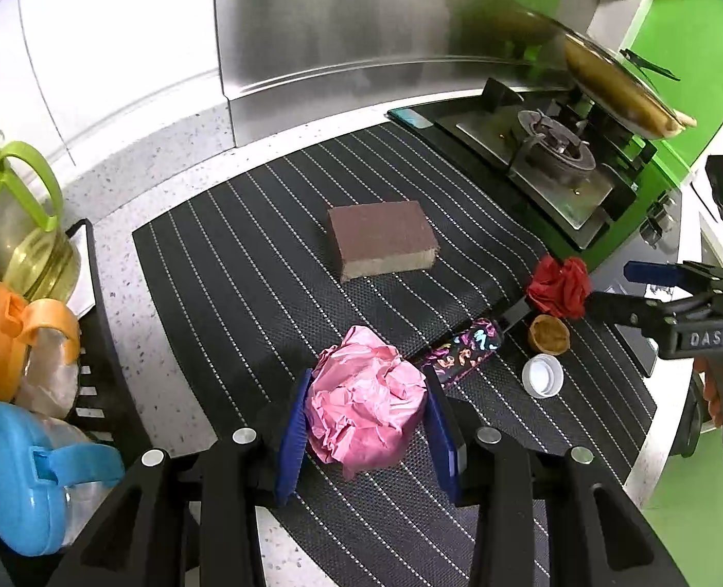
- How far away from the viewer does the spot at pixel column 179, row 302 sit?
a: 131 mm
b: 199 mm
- b
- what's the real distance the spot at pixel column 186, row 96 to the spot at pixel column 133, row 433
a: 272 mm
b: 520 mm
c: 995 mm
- a
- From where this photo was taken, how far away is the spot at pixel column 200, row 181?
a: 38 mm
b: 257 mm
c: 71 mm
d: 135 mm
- b
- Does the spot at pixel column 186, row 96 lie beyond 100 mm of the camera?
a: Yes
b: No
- a
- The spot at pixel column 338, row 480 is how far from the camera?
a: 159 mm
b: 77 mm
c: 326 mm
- a
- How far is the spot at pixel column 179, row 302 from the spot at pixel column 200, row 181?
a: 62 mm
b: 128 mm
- b
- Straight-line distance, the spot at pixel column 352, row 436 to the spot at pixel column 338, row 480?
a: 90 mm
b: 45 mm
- a
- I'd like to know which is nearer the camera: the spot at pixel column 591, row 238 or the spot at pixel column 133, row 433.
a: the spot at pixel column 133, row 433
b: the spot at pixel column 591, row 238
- a
